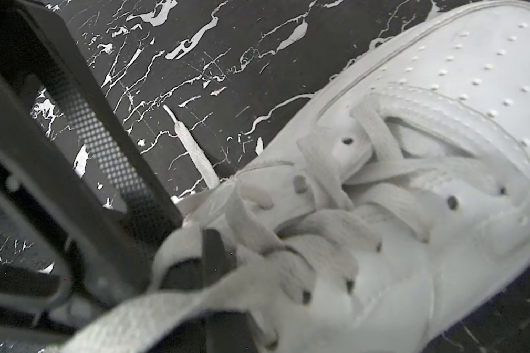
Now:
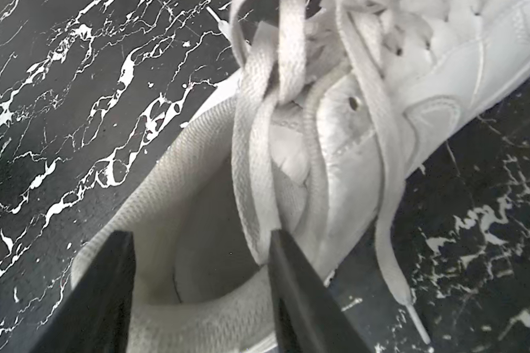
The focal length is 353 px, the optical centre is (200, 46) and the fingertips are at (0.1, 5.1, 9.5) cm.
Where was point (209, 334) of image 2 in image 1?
out of view
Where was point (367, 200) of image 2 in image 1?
out of view
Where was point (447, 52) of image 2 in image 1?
[378, 293]
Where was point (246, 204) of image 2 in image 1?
out of view
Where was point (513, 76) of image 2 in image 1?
[486, 290]
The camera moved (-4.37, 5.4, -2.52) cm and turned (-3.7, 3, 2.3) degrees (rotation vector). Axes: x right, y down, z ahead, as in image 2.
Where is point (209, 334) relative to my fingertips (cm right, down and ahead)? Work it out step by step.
Match in image 1: out of view, so can't triangulate
Depth by eye ≈ 11.2 cm
Right of the camera ≈ 0.3 cm
Down from the camera ≈ 8.5 cm
From the fingertips = (right, down, depth) - fingertips = (0.3, 8.5, 11.2) - (0.1, 5.1, 9.5) = (0.2, 3.4, 1.7) cm
Would the fingertips close on that exact spot? no
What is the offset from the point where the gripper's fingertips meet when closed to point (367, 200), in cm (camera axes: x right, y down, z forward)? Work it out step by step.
Match in image 1: out of view, so can't triangulate
Depth by eye ≈ 11.9 cm
Right of the camera ≈ 5.7 cm
Down from the camera ≈ 4.9 cm
From the fingertips = (right, down, depth) - fingertips = (5.7, 4.9, 11.9) - (0.1, 5.1, 9.5) = (5.6, -0.2, 2.4) cm
Would the fingertips close on that exact spot? no
